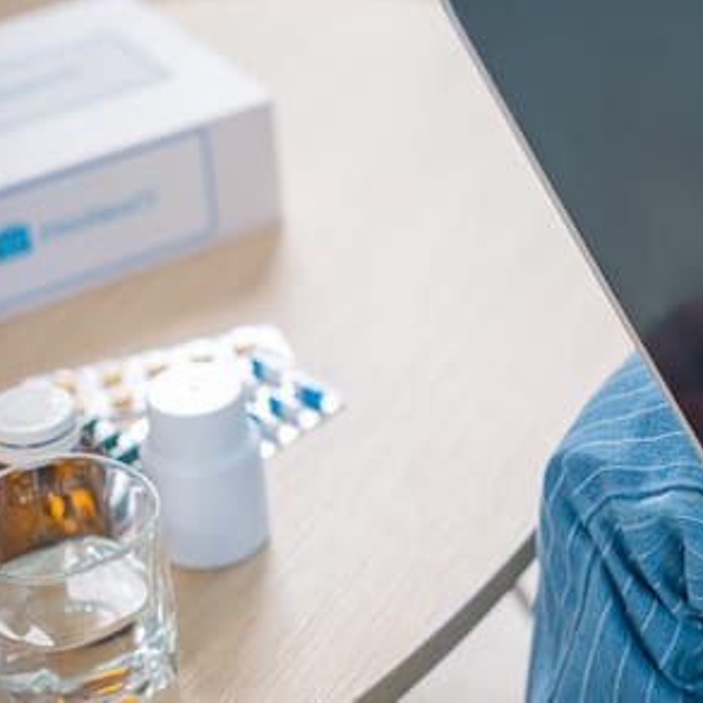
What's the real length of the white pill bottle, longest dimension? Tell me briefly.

Measured along its longest side, the white pill bottle is about 0.09 meters.

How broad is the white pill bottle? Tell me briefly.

Measured across, the white pill bottle comes to 0.05 meters.

